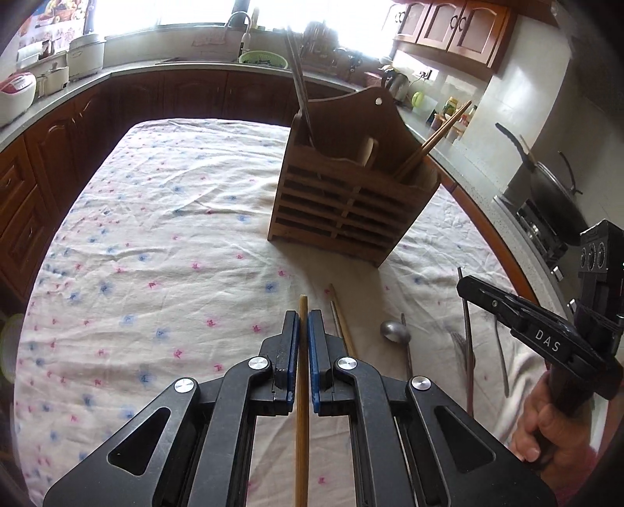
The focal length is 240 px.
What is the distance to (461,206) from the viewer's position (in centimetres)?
57.3

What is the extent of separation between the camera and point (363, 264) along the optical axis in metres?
0.28

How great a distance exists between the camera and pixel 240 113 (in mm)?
1139

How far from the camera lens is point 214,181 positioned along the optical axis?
311 mm

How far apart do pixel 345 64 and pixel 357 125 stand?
159.8 centimetres

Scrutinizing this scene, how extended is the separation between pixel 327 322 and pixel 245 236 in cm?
12.7

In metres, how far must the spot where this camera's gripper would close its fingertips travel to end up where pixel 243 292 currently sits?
0.10

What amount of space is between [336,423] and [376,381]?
0.14 m

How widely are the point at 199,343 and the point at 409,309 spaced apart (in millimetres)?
224

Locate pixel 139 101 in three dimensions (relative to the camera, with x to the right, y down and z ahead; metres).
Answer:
(-0.887, -0.852, 0.904)

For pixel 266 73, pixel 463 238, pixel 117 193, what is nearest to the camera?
pixel 117 193

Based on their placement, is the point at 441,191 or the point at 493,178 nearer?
the point at 441,191

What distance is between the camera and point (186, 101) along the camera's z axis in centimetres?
100.1

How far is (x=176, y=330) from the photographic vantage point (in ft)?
0.57

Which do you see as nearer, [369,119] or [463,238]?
[369,119]

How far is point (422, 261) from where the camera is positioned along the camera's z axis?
1.048 feet

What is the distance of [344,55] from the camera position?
47.10 inches

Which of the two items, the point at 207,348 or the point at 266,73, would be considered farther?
the point at 266,73

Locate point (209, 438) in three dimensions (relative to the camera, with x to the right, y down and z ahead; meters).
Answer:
(-0.021, 0.042, 0.040)

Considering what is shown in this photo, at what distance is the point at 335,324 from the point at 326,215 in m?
0.11

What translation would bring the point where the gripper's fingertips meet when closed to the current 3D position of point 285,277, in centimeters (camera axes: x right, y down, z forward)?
(-1.4, -1.3, 10.9)

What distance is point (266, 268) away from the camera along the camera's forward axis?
0.789 feet

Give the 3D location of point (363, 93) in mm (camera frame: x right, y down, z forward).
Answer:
(64, -163, 196)

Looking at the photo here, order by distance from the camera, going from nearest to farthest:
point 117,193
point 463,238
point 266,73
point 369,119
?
1. point 369,119
2. point 117,193
3. point 463,238
4. point 266,73

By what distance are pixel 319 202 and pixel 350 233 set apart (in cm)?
5.0

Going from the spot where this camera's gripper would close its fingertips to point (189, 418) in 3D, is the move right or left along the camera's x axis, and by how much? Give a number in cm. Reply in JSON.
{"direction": "left", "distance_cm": 2.9}

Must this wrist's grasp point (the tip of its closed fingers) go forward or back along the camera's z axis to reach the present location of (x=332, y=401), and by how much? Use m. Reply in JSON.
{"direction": "back", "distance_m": 0.071}
